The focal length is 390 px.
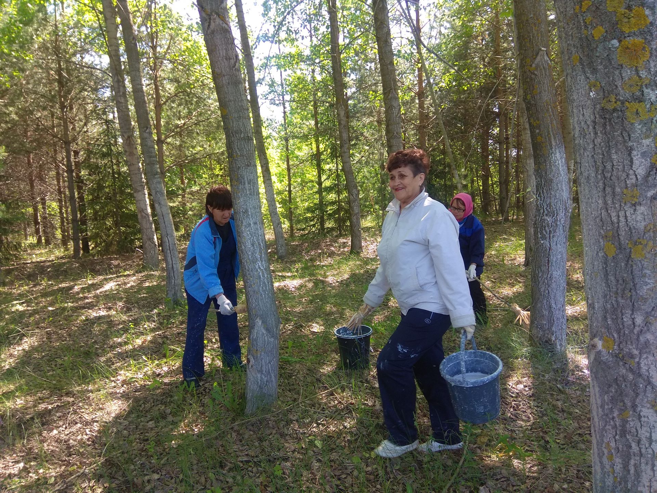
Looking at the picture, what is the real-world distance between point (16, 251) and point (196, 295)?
1216cm

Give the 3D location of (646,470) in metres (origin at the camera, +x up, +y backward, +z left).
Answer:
(-0.86, -1.48, -1.22)

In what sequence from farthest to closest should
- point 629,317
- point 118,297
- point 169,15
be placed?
point 169,15 → point 118,297 → point 629,317

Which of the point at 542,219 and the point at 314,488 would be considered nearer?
the point at 314,488

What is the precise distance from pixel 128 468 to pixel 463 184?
16.0m

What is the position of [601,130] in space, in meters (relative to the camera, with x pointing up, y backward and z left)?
(0.43, -1.43, -1.01)

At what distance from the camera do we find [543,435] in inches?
114

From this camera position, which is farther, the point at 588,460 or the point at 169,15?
the point at 169,15

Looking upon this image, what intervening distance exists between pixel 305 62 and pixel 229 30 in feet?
26.1

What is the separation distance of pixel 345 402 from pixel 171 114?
1228 centimetres

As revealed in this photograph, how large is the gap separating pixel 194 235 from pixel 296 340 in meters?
2.08

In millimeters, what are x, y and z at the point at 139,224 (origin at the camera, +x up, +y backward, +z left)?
(649, -11336, 5562)

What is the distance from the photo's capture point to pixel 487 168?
15.9m

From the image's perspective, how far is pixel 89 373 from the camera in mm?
4191

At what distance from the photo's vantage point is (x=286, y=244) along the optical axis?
15.1 meters

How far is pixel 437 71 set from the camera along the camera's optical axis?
1302cm

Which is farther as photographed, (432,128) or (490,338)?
(432,128)

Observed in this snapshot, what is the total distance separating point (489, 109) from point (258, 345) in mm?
13695

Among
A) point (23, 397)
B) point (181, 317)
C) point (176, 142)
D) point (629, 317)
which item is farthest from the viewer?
point (176, 142)

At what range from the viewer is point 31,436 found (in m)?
3.26

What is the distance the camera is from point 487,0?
933 centimetres

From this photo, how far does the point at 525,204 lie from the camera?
7.44 meters

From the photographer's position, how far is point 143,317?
606 cm
